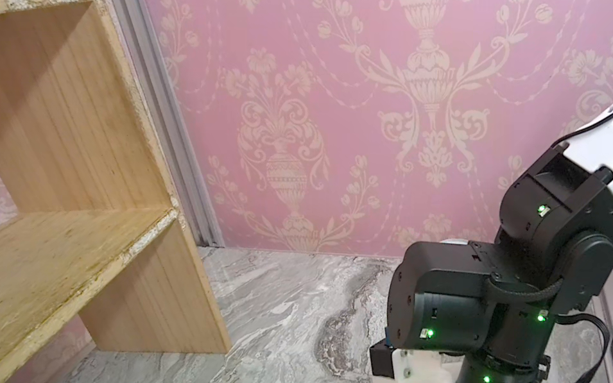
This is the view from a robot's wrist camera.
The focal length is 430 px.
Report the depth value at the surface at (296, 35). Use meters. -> 0.716 meters
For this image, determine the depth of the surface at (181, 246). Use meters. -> 0.559 meters
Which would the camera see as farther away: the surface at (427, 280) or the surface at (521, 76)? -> The surface at (521, 76)
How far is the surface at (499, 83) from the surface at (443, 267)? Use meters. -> 0.447 meters
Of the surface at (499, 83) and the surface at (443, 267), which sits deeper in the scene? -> The surface at (499, 83)
